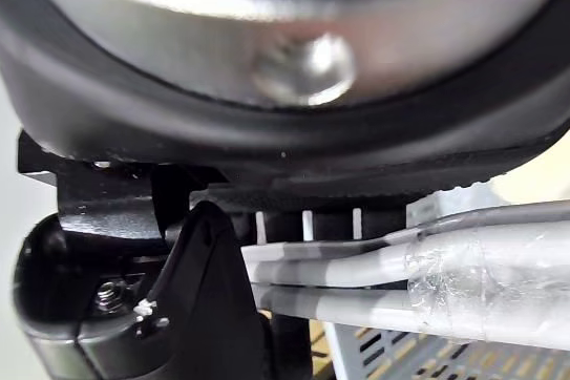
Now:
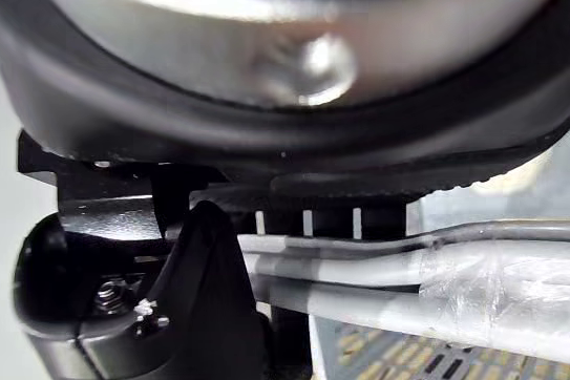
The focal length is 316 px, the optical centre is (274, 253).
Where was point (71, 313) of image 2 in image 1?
on the gripper
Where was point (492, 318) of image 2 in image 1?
moved
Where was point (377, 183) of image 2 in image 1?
on the gripper
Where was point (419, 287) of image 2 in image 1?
moved
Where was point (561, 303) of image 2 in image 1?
moved
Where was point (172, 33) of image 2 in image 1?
on the gripper
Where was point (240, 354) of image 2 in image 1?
on the gripper
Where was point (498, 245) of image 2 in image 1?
moved
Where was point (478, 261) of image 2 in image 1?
moved
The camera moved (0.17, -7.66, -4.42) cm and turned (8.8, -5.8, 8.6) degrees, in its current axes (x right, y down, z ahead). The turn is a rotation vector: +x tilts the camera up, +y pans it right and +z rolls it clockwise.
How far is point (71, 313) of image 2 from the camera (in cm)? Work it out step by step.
Match in image 1: it moves with the camera, so can't triangulate
Depth ~ 5.7 cm
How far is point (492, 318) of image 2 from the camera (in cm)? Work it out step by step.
Match in image 1: it moved, so can't triangulate
Depth ~ 7.0 cm
